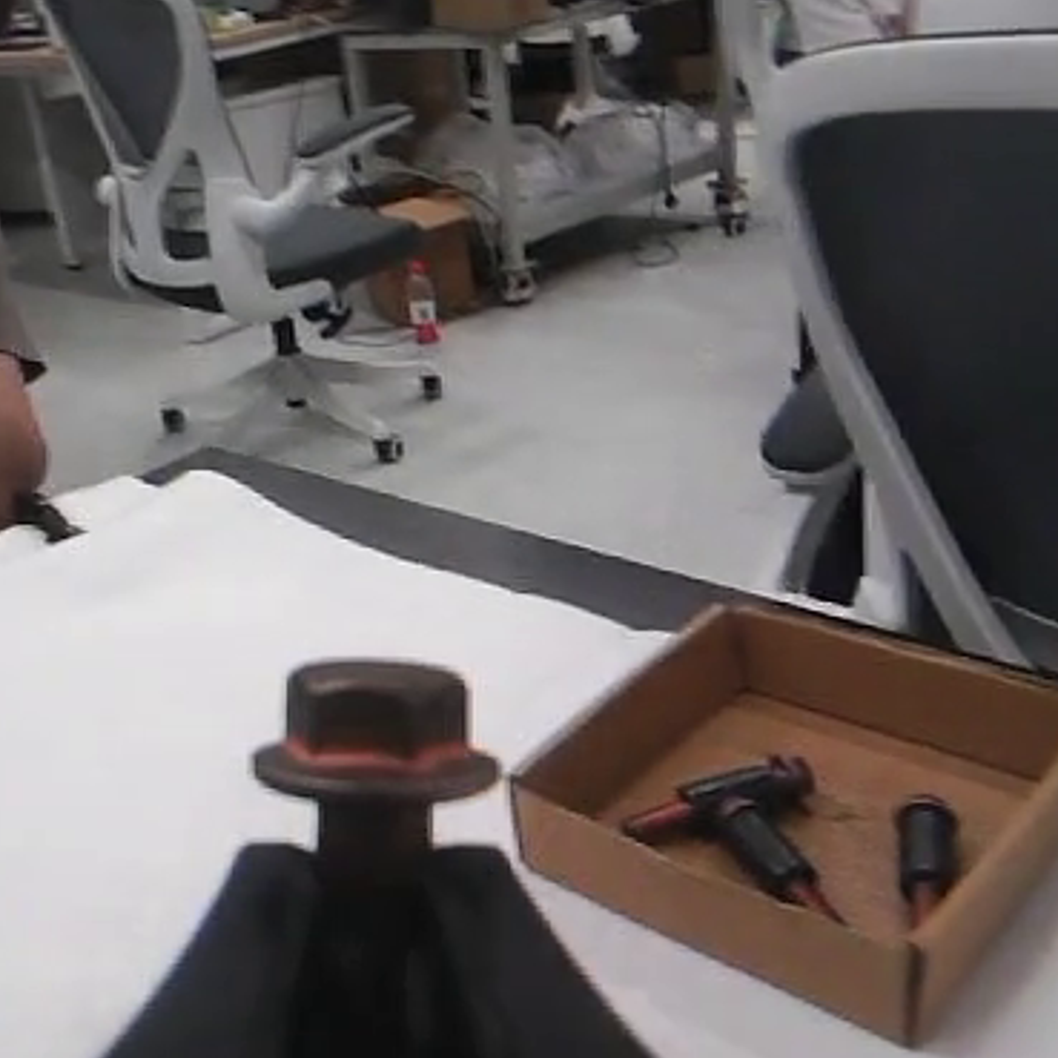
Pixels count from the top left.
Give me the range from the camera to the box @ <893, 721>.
57 centimetres or so.
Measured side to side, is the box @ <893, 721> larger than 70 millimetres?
Yes
